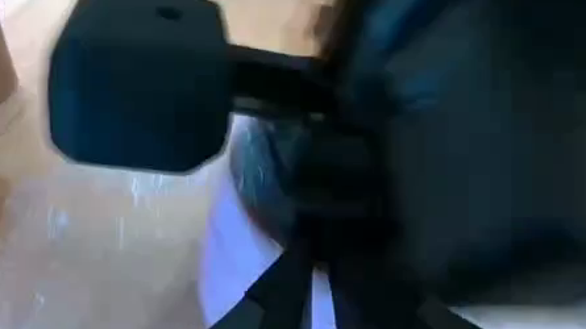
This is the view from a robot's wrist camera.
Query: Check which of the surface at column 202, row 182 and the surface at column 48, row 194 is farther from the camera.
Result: The surface at column 202, row 182
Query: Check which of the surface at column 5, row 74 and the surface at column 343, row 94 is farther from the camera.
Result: The surface at column 5, row 74
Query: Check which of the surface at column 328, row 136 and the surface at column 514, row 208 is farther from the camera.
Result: The surface at column 328, row 136
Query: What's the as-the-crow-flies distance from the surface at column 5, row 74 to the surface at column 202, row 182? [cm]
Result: Roughly 13.7 cm
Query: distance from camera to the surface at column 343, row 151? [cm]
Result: Roughly 11.1 cm
